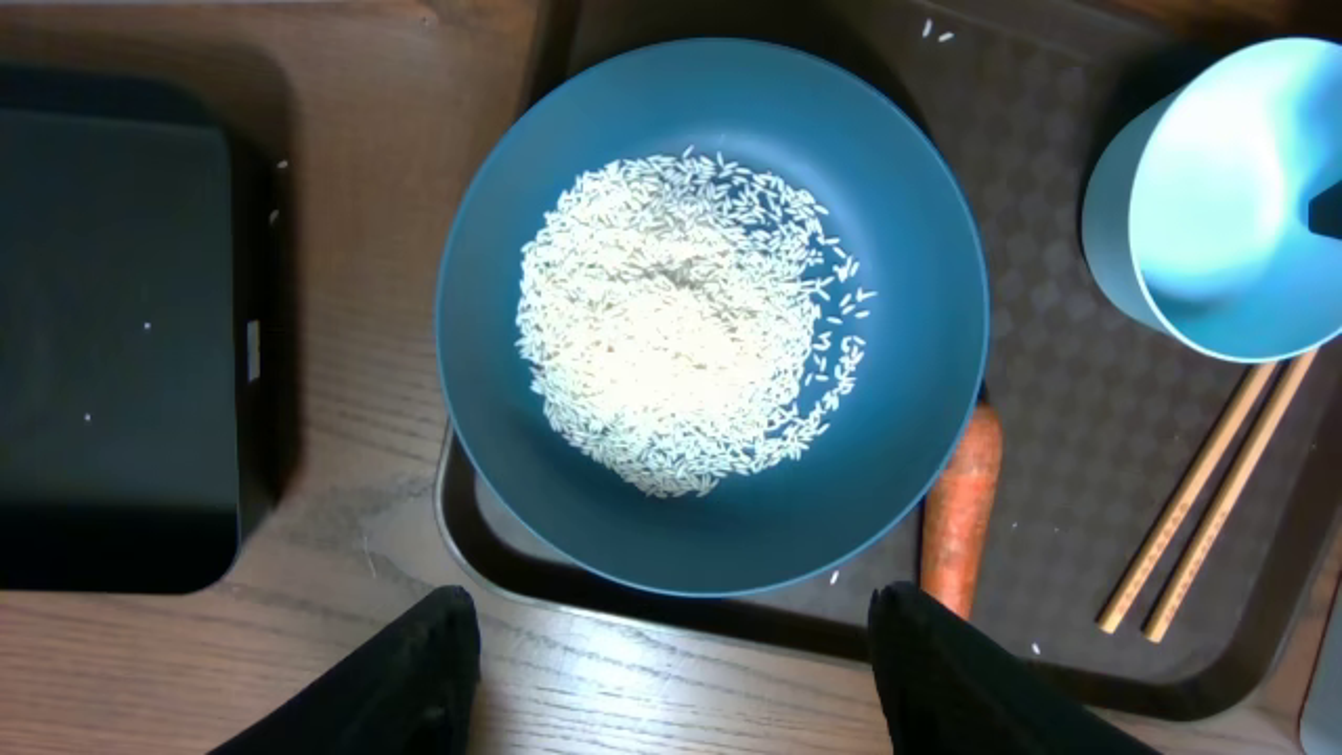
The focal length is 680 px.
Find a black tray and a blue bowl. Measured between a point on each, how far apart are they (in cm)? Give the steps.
Black tray: pixel (1022, 91), depth ~ 28.8 cm
Blue bowl: pixel (743, 97), depth ~ 25.8 cm
Difference in the image plane ~ 12.3 cm
Depth difference = 28.8 - 25.8 = 3.0 cm
Total distance = sqrt(difference in the image plane**2 + depth difference**2) = sqrt(12.3**2 + 3.0**2) = 12.7 cm
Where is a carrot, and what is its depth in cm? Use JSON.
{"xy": [957, 510], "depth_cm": 29.3}
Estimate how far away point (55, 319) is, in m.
0.272
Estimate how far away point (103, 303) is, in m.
0.272
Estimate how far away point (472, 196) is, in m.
0.236
